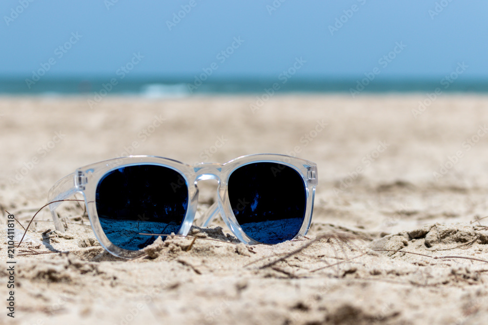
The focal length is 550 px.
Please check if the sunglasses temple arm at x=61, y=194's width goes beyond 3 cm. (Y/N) N.
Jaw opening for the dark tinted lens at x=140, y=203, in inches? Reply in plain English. The estimated width of the dark tinted lens at x=140, y=203 is 2.0 in.
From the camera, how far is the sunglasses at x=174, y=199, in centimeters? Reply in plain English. The distance between the lens and the sunglasses at x=174, y=199 is 30.4 cm.
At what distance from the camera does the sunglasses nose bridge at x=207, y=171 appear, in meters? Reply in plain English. The camera sees the sunglasses nose bridge at x=207, y=171 at a depth of 0.304 m.
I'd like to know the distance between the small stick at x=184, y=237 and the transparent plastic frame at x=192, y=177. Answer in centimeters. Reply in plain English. The 3D distance between the small stick at x=184, y=237 and the transparent plastic frame at x=192, y=177 comes to 3.4 cm.
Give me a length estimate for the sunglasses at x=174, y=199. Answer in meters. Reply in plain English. The physical length of the sunglasses at x=174, y=199 comes to roughly 0.146 m.
